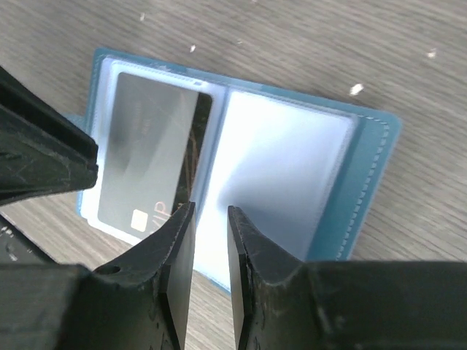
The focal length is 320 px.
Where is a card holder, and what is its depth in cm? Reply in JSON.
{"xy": [293, 152], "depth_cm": 14.2}
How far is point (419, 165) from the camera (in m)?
0.131
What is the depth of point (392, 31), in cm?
12.6
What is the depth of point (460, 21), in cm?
11.8
